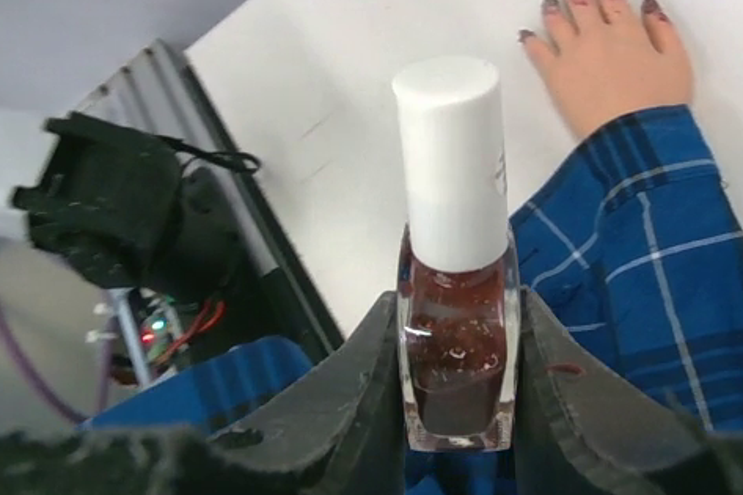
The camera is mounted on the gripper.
### If the robot must leave behind whichever item appears nearer the top of the photo, which of the bottle at (456, 256) or the white cap at (446, 87) does it take?
the bottle

### With a dark bar growing down from the image's top, would the bottle at (456, 256) stay uncovered longer than the white cap at (446, 87)?
yes

